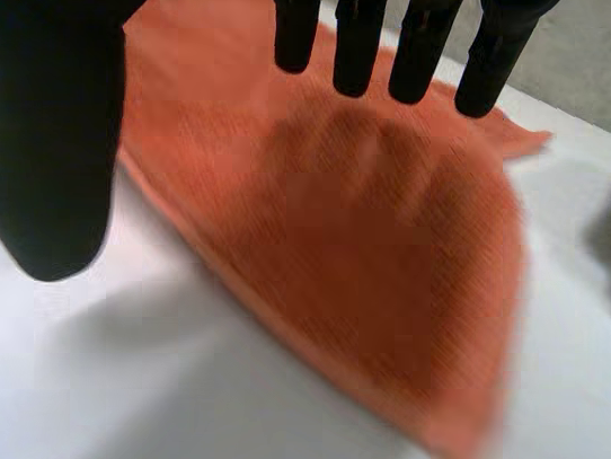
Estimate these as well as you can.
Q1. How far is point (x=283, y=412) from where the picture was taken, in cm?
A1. 13.4

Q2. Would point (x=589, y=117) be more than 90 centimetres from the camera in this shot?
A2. No.

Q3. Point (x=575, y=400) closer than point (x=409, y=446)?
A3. No.

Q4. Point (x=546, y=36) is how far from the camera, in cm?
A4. 55.3

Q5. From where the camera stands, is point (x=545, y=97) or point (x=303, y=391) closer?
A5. point (x=303, y=391)

